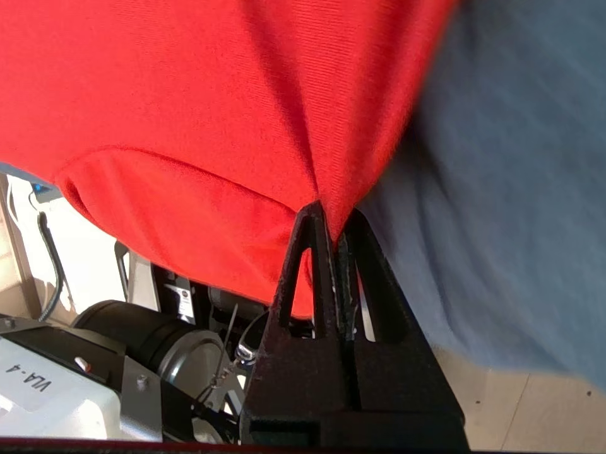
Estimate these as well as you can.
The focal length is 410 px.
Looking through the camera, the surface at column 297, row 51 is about 0.113 m away.
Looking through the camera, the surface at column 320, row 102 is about 0.115 m away.
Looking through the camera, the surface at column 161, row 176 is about 0.166 m away.
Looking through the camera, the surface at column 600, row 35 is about 0.090 m away.
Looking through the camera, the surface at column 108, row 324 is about 0.499 m away.
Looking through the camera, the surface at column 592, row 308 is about 0.117 m away.
